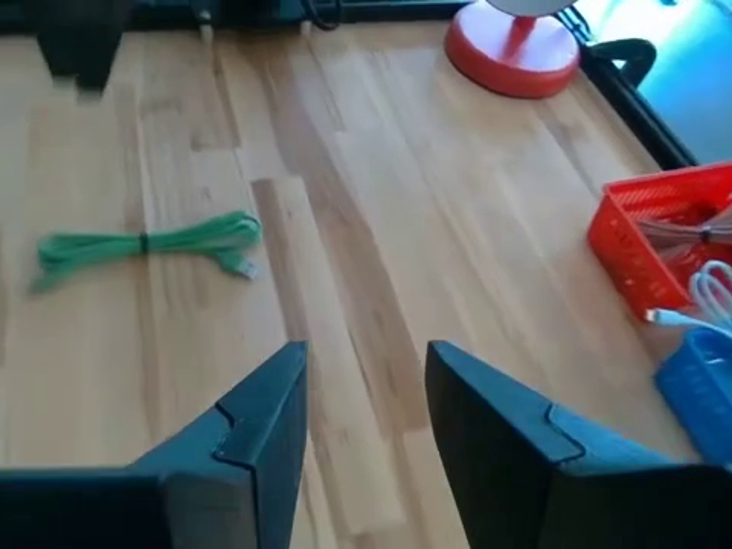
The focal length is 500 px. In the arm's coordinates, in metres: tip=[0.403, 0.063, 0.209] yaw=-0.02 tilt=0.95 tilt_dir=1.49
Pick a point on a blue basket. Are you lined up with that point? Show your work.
Blue basket: at (715, 386)
Spot straight below the gripper: (318, 515)
Offset right in the image ≈ 0.252 m
Offset up in the image ≈ 0.070 m
Image right, in the arm's axes = (cos(yaw), sin(yaw)) = (cos(-0.02), sin(-0.02)) = (1.000, -0.020)
Image up, in the arm's axes = (-sin(yaw), cos(yaw)) = (0.020, 1.000)
Move = offset right · image right + offset up · image up = 0.252 · (1.000, -0.020) + 0.070 · (0.020, 1.000) = (0.253, 0.065) m
New position = tip + move = (0.403, 0.063) + (0.253, 0.065) = (0.656, 0.128) m
Length of the move = √(0.253² + 0.065²) = 0.261 m
Lined up (within 0.02 m)? 0.261 ≥ 0.02, so no
